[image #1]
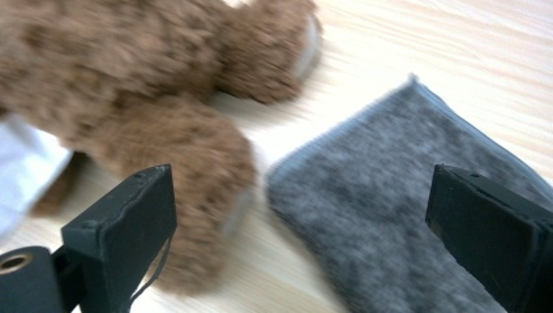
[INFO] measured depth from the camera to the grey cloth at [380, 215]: 164 mm.
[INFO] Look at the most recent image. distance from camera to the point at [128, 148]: 140 mm.
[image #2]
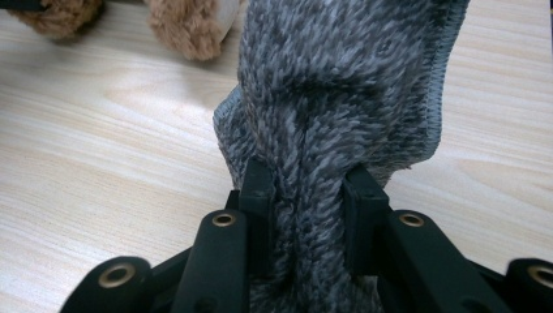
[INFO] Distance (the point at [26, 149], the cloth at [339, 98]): 220 mm.
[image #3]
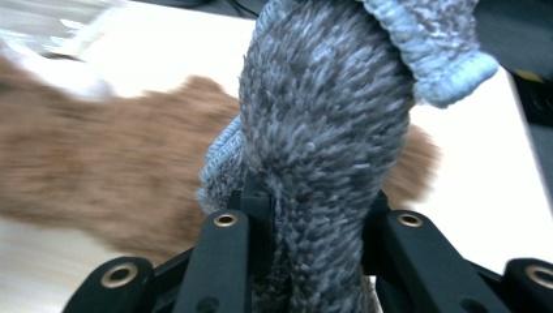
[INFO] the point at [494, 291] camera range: 61 mm.
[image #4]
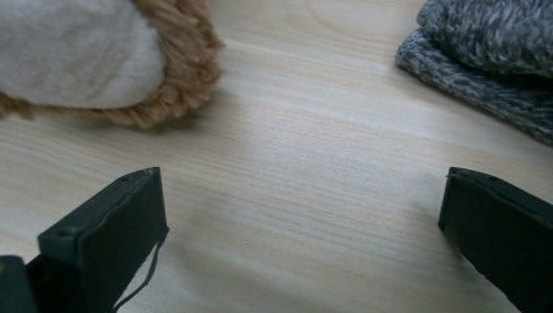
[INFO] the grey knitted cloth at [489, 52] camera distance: 99 mm.
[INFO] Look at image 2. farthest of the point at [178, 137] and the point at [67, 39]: The point at [67, 39].
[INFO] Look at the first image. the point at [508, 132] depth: 212 mm.
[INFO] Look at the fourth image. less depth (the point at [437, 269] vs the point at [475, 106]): The point at [437, 269].
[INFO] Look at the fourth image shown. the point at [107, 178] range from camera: 116 mm.
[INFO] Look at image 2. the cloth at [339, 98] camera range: 81 mm.
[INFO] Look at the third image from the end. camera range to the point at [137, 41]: 224 mm.
